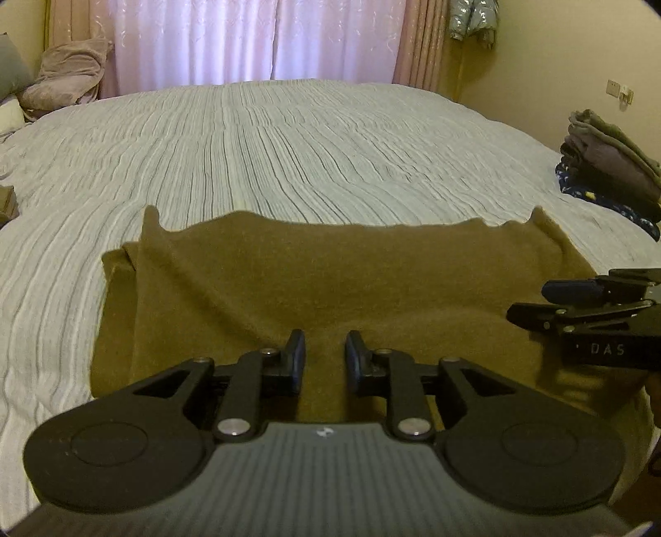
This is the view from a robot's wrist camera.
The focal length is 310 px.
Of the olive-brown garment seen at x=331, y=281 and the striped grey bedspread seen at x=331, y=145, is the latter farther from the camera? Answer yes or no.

Yes.

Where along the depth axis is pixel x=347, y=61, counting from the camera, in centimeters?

~161.7 centimeters.

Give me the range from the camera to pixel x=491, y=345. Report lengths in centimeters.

~15.8 centimeters.

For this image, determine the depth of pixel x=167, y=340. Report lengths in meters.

~0.132 meters.

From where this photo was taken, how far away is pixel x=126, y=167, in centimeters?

~38.6 centimeters.

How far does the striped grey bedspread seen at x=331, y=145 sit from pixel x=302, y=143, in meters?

~0.049 meters.

